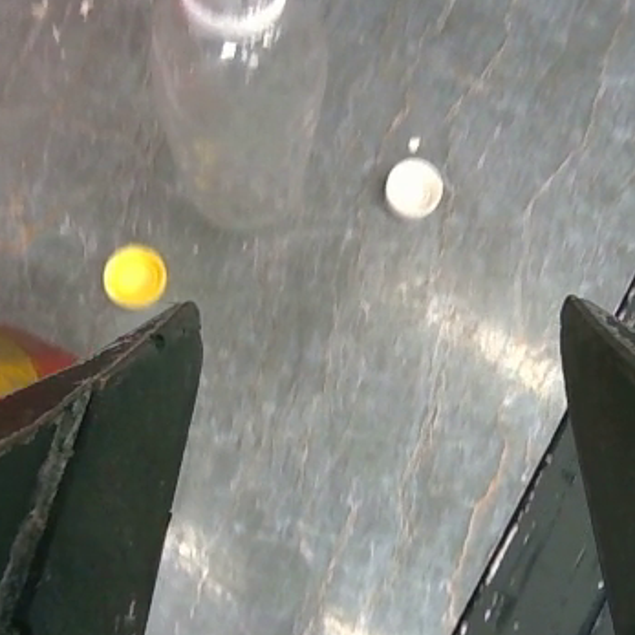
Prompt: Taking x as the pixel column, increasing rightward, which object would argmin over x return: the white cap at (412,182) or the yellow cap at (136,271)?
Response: The yellow cap

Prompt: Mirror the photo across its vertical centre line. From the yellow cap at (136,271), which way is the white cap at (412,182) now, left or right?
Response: Left

